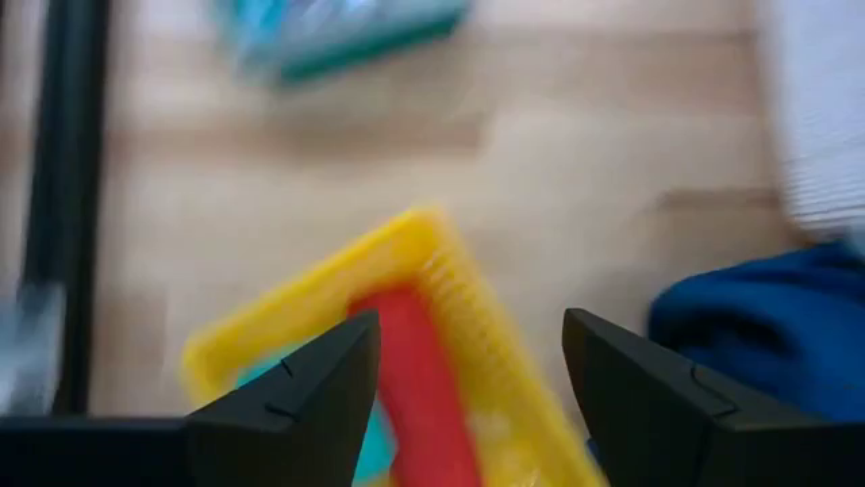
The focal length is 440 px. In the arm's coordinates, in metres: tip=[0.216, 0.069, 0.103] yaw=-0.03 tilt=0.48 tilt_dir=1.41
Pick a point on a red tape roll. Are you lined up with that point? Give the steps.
Red tape roll: at (415, 392)
Spot straight below the gripper: (446, 314)
Gap right in the picture ≈ -0.014 m
Gap up in the picture ≈ -0.032 m
Picture right, in the arm's axes = (cos(yaw), sin(yaw)) = (cos(-0.03), sin(-0.03)) = (1.000, -0.030)
Picture up, in the arm's axes = (-sin(yaw), cos(yaw)) = (0.030, 1.000)
Move = gap right · picture right + gap up · picture up = -0.014 · (1.000, -0.030) + (-0.032) · (0.030, 1.000) = (-0.015, -0.032) m
New position = tip + move = (0.216, 0.069) + (-0.015, -0.032) = (0.201, 0.037) m
Length of the move = √((-0.015)² + (-0.032)²) = 0.035 m
Lined up (within 0.02 m)? 0.035 ≥ 0.02, so no
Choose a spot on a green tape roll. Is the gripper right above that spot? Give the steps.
Green tape roll: at (375, 447)
Spot straight below the gripper: (446, 314)
Gap right in the picture ≈ -0.029 m
Gap up in the picture ≈ -0.051 m
Picture right, in the arm's axes = (cos(yaw), sin(yaw)) = (cos(-0.03), sin(-0.03)) = (1.000, -0.030)
Picture up, in the arm's axes = (-sin(yaw), cos(yaw)) = (0.030, 1.000)
Move = gap right · picture right + gap up · picture up = -0.029 · (1.000, -0.030) + (-0.051) · (0.030, 1.000) = (-0.031, -0.050) m
New position = tip + move = (0.216, 0.069) + (-0.031, -0.050) = (0.185, 0.019) m
Length of the move = √((-0.031)² + (-0.050)²) = 0.059 m
Lined up (within 0.02 m)? 0.059 ≥ 0.02, so no
